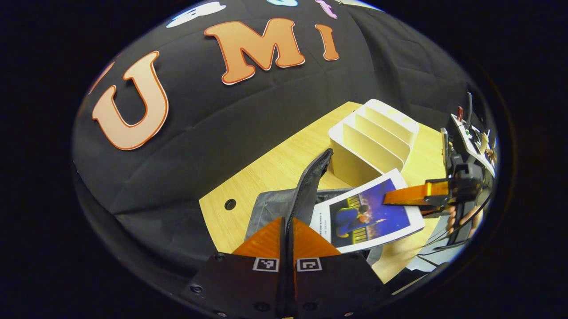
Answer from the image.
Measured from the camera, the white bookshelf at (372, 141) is 38.1 cm away.
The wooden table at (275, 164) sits 64.1 cm from the camera.
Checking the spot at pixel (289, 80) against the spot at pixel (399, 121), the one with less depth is the spot at pixel (399, 121).
